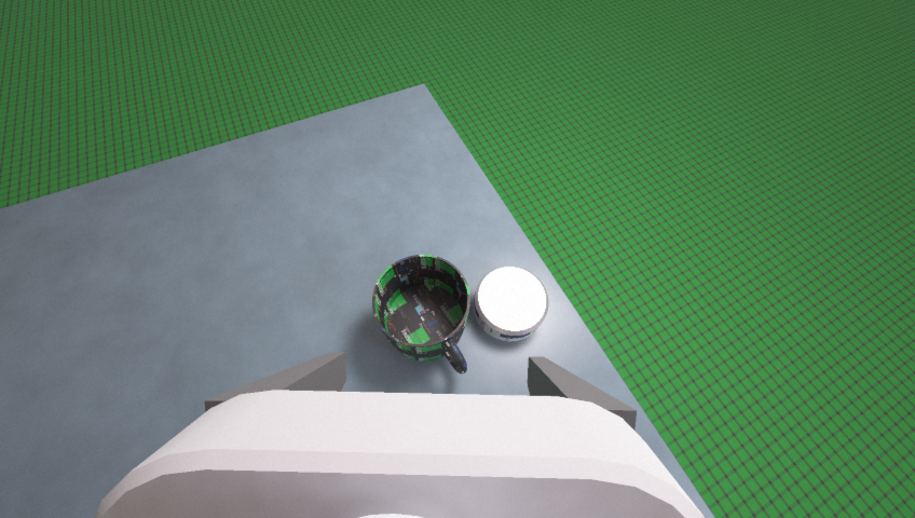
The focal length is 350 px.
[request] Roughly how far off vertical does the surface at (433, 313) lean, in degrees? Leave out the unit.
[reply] 90
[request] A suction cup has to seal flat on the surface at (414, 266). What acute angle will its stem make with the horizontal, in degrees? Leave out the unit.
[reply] 1
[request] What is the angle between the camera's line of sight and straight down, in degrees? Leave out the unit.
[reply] 27
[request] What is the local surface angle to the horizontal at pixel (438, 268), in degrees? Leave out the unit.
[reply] 89
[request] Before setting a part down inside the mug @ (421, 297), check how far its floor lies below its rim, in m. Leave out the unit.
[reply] 0.07
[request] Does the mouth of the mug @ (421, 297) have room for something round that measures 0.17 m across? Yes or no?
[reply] no
